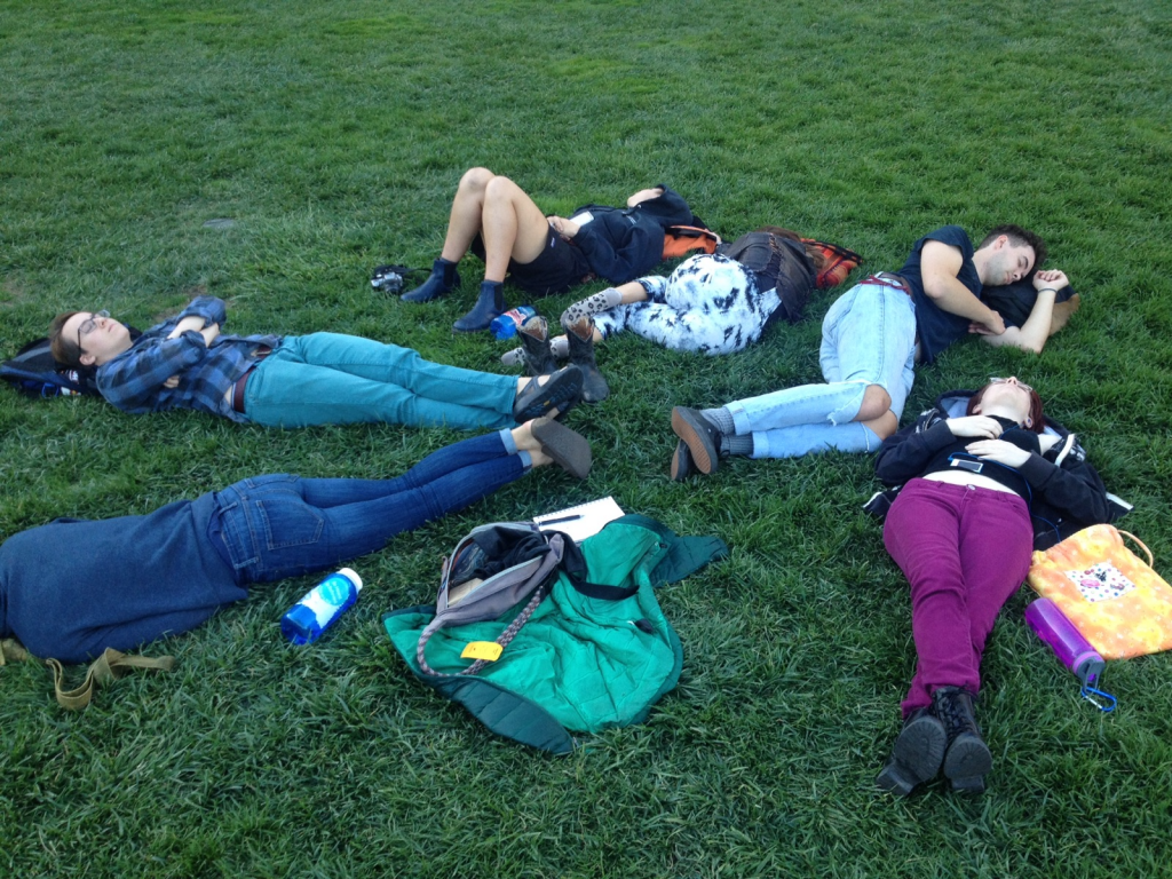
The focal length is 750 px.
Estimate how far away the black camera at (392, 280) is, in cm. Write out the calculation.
Endpoints: (370, 279), (405, 279)
True span ≈ 25.5 cm
Span in pixels = 405 − 370 = 35 px
Distance from the camera = focal length × true span / span in pixels = 750 × 25.5 / 35 = 546.4 cm
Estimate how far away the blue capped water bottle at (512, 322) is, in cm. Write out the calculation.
Endpoints: (492, 334), (534, 308)
True span ≈ 33.1 cm
Span in pixels = √((534 − 492)² + (334 − 308)²) = 49 px
Distance from the camera = focal length × true span / span in pixels = 750 × 33.1 / 49 = 506.6 cm
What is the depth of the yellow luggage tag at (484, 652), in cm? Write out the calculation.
Endpoints: (464, 647), (501, 653)
True span ≈ 14.6 cm
Span in pixels = √((501 − 464)² + (653 − 647)²) = 37 px
Distance from the camera = focal length × true span / span in pixels = 750 × 14.6 / 37 = 295.9 cm
